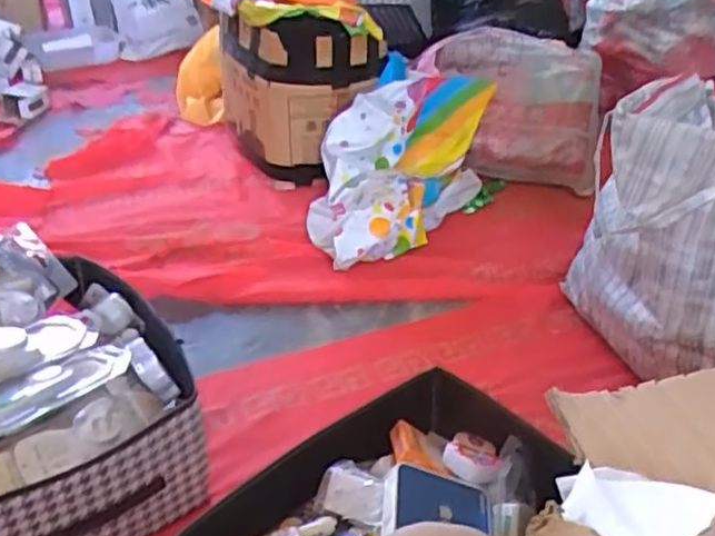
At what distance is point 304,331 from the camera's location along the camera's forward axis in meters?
1.367

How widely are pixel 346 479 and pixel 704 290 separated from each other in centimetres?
54.5

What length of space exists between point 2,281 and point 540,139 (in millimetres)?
1190

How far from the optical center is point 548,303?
1451 millimetres

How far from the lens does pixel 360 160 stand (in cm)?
174.8

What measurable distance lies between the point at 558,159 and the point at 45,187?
126.2 cm

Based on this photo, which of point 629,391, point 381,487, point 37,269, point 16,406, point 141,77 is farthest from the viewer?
point 141,77

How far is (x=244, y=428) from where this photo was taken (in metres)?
1.180

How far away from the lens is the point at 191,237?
1663 mm

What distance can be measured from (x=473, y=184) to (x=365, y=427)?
92.4 cm

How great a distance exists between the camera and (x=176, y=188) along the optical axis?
1.914m

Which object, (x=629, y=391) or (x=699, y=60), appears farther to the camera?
(x=699, y=60)

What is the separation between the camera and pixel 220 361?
52.98 inches

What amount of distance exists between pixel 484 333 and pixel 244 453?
1.613ft

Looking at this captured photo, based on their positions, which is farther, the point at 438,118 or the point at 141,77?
the point at 141,77

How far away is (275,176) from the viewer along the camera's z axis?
1.905 meters

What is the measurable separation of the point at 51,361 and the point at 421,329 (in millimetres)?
636

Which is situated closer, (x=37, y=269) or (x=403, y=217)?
(x=37, y=269)

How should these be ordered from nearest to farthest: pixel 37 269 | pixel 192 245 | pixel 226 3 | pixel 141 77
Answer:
pixel 37 269 → pixel 192 245 → pixel 226 3 → pixel 141 77

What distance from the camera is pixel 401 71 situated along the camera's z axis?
1865mm

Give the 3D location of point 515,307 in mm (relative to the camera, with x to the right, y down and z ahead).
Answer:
(305, 76, 1422)

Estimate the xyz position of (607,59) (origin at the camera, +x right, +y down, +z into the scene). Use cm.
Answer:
(67.1, -55.9, 196.0)

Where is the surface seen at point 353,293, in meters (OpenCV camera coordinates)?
(-0.008, 0.049, 1.467)
